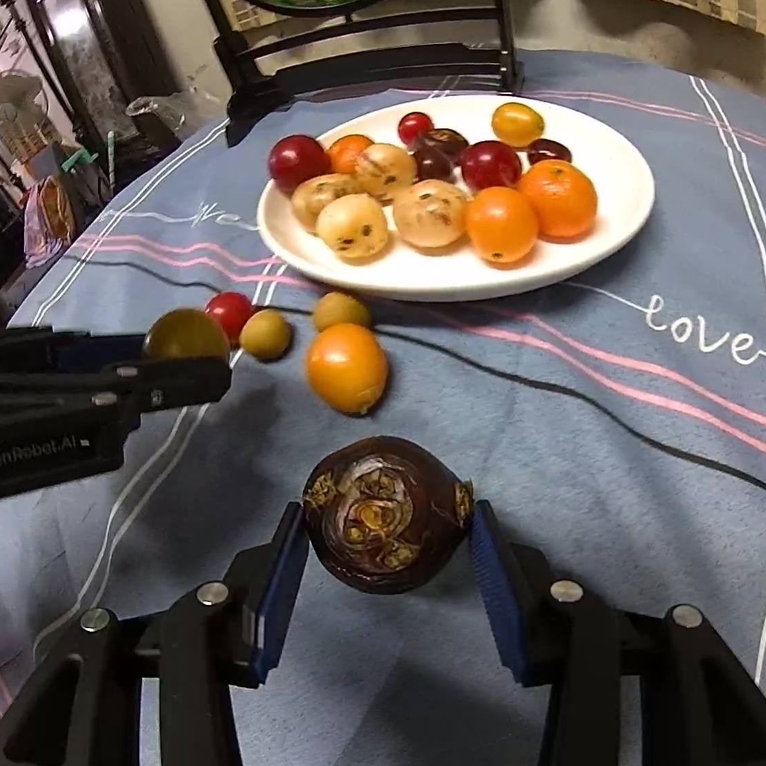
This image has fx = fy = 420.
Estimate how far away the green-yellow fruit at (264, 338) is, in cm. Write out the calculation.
Real size ≈ 2.6 cm
Opposite edges: (254, 357), (279, 314)
Size in the image = √((279 - 254)² + (357 - 314)²) = 50 px
Depth = focal length × real size / size in the image = 420 × 2.6 / 50 = 21.8 cm
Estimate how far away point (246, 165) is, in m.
0.366
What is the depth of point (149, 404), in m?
0.121
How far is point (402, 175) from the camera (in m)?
0.237
